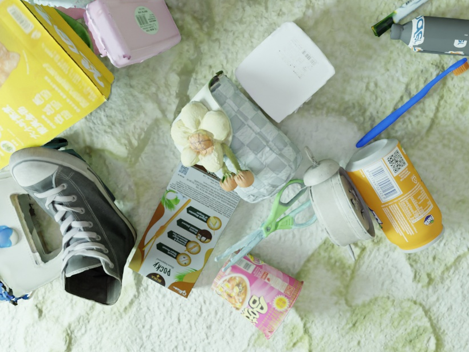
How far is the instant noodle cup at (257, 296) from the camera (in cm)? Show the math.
Edge pixels: (219, 270), (287, 313)
Real size across the line of sight ≈ 11.6 cm
Apparent size = √((287 - 219)² + (313 - 270)²) = 80 px
Focal length ≈ 530 px
Distance from the camera = focal length · real size / apparent size = 530 · 11.6 / 80 = 76.8 cm
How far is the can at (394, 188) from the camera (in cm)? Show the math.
Edge pixels: (365, 145), (426, 247)
Real size across the line of sight ≈ 15.9 cm
Apparent size = √((426 - 365)² + (247 - 145)²) = 119 px
Distance from the camera = focal length · real size / apparent size = 530 · 15.9 / 119 = 70.8 cm
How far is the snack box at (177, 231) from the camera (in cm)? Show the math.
Edge pixels: (213, 174), (155, 282)
Real size across the line of sight ≈ 18.1 cm
Apparent size = √((213 - 155)² + (282 - 174)²) = 123 px
Distance from the camera = focal length · real size / apparent size = 530 · 18.1 / 123 = 78.0 cm
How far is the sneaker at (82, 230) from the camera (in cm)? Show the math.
Edge pixels: (41, 146), (115, 303)
Real size across the line of sight ≈ 23.2 cm
Apparent size = √((115 - 41)² + (303 - 146)²) = 174 px
Distance from the camera = focal length · real size / apparent size = 530 · 23.2 / 174 = 70.7 cm
